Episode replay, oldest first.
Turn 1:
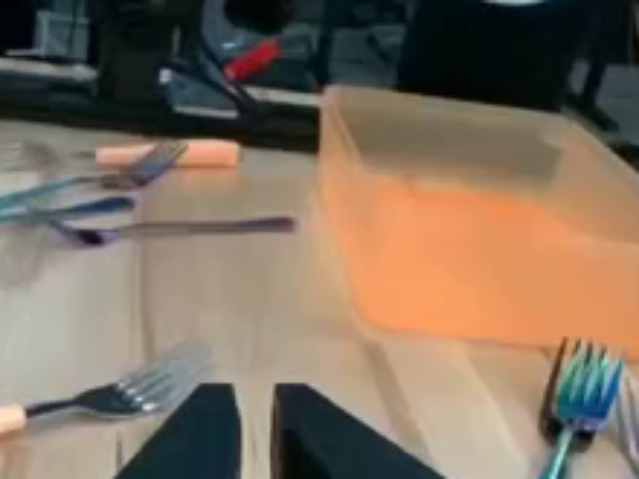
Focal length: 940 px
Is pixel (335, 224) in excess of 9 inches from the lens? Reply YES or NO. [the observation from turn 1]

YES

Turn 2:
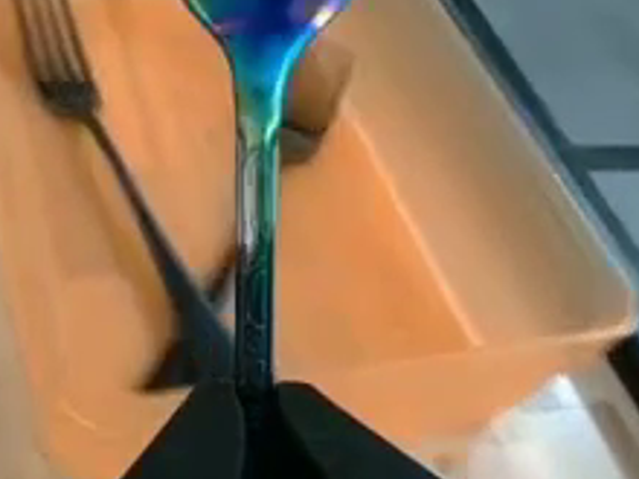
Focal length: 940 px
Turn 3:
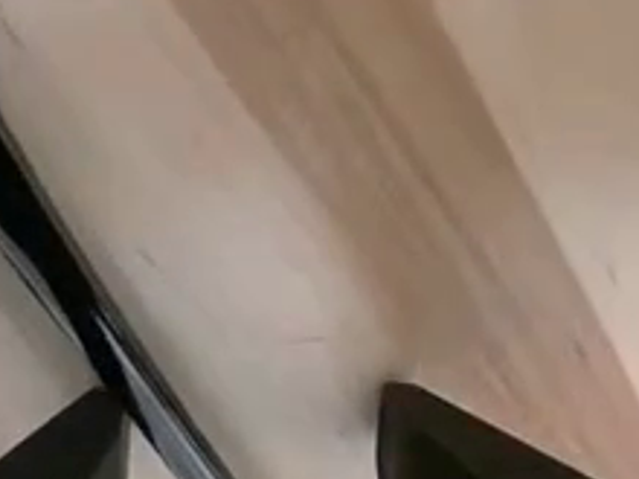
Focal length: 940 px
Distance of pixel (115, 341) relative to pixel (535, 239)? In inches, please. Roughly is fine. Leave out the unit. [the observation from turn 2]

6

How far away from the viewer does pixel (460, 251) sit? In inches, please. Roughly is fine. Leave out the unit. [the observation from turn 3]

4

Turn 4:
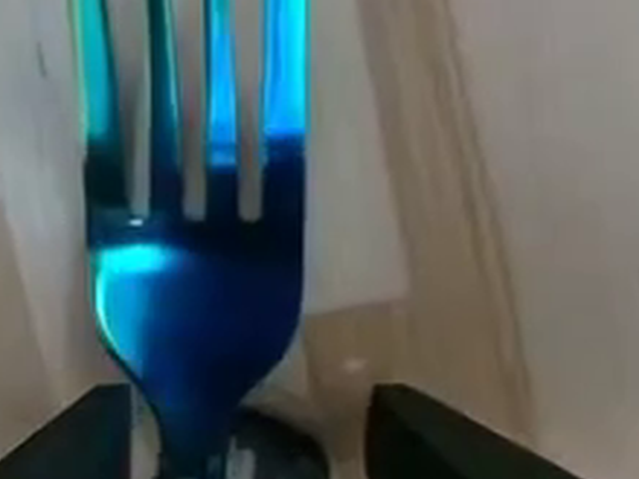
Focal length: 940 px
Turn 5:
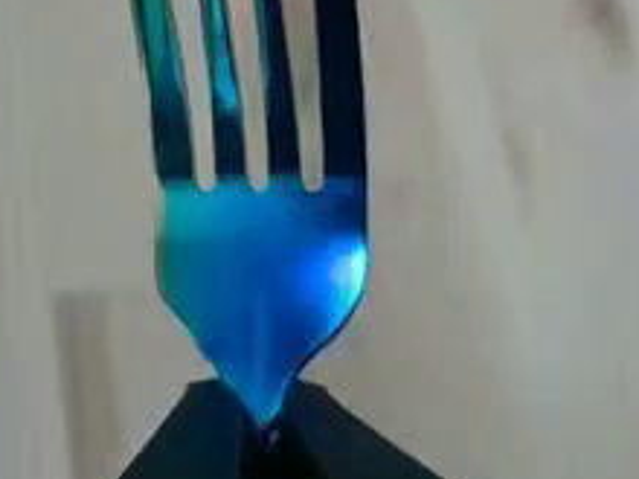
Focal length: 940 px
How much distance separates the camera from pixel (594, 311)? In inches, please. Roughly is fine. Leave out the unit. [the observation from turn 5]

8

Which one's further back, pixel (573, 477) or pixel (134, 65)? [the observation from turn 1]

pixel (134, 65)

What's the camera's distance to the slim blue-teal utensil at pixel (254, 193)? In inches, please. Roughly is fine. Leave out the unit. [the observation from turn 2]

4

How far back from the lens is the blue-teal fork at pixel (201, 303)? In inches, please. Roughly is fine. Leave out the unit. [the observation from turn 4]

4

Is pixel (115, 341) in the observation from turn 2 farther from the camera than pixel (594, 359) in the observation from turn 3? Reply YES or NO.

YES

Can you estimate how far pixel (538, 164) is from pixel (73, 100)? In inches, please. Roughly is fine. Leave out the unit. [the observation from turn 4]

2

